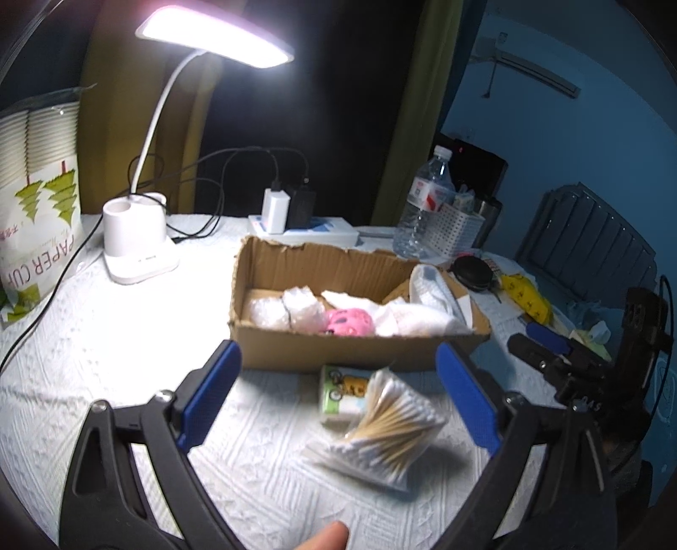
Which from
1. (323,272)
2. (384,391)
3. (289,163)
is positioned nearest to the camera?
(384,391)

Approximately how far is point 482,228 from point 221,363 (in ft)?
2.176

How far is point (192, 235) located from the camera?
1.127 feet

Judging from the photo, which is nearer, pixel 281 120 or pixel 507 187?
pixel 281 120

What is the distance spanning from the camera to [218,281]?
292 millimetres

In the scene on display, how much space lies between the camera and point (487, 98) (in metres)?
1.527

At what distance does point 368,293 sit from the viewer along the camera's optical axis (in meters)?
0.332

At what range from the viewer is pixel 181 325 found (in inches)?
8.63

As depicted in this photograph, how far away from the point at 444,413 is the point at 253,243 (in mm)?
266

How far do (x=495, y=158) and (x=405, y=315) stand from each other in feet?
6.156

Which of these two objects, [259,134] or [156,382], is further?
[259,134]

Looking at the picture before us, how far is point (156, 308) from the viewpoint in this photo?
0.222 meters

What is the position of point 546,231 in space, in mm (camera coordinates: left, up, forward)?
(-1699, 344, 1575)

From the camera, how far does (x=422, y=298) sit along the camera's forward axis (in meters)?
0.256

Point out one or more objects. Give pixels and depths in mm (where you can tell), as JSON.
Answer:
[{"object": "torn cardboard box", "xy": [351, 351], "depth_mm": 201}, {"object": "lit desk lamp", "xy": [139, 249], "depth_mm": 259}, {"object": "pink plush", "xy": [348, 322], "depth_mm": 246}, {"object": "small tissue pack", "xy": [341, 396], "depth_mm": 186}, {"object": "paper-cup pack", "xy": [33, 203]}, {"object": "folded white towel", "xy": [432, 292], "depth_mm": 254}]

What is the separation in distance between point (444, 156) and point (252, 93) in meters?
0.571

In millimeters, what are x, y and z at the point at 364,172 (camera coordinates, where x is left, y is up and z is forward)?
(-117, 412, 1003)

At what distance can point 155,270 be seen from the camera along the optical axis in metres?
0.255
